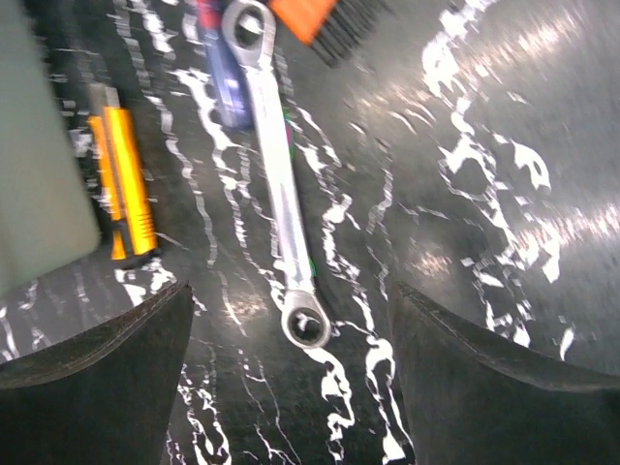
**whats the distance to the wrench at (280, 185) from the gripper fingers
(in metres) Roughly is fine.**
0.14 metres

